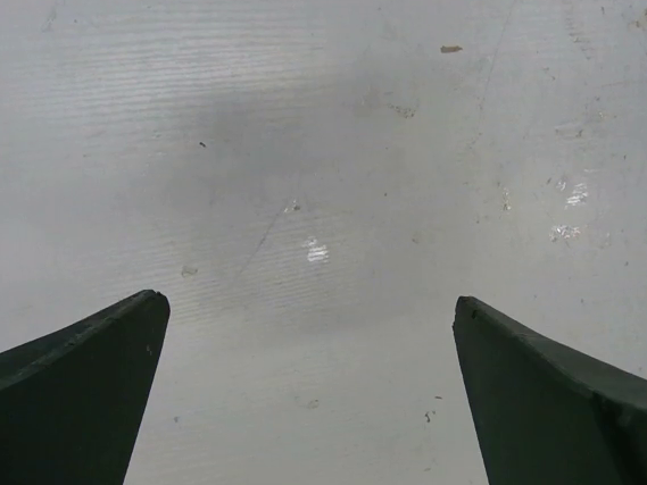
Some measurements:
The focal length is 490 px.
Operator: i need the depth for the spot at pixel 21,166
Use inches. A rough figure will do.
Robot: 10 in from the camera.
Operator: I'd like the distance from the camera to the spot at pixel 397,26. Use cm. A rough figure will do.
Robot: 27 cm, roughly.
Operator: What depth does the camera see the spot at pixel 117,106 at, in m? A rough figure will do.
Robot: About 0.25 m from the camera.
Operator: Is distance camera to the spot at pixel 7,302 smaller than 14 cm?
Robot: No
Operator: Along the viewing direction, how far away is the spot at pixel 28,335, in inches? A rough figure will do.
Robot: I'd say 11 in.
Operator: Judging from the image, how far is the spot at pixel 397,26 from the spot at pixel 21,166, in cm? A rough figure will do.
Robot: Roughly 21 cm.
